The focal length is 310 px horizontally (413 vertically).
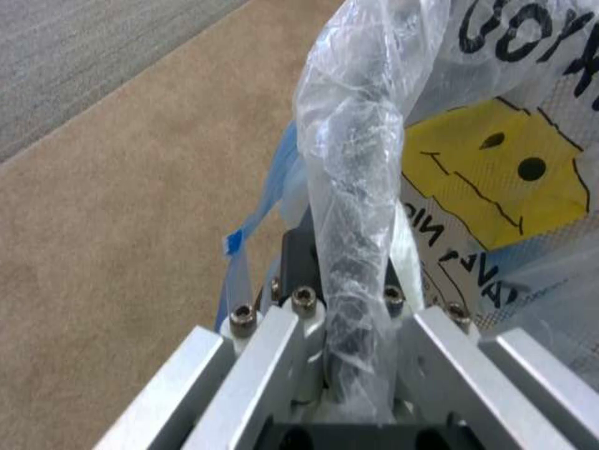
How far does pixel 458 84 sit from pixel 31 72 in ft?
2.835

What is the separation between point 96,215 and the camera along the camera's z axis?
52.3 centimetres

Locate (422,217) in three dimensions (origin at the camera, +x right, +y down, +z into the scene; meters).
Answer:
(0.098, -0.004, 0.246)

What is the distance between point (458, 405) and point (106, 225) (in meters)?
0.581

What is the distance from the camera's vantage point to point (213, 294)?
50.5cm

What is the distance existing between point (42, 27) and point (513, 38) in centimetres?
100.4

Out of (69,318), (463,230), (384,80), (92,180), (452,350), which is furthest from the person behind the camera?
(92,180)

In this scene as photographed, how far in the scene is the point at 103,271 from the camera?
0.481 meters

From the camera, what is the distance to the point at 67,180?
1.780 feet

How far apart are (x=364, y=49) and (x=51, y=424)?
0.489m

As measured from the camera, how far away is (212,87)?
76.7cm

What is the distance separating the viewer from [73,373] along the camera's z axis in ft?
1.336

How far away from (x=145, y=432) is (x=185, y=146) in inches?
25.28

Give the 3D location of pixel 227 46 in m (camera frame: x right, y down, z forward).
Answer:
(-0.210, -0.382, 0.879)

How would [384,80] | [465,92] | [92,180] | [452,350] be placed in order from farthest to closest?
[92,180] → [465,92] → [384,80] → [452,350]

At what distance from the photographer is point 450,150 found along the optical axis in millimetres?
201

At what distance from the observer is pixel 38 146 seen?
56.6 centimetres

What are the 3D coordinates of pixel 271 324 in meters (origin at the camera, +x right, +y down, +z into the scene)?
(-0.008, 0.021, 0.086)

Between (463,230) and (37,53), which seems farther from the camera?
(37,53)

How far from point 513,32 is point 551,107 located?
0.133 ft

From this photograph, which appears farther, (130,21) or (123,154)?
(130,21)

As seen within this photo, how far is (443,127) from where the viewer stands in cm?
19.2

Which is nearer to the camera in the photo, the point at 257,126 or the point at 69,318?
the point at 69,318
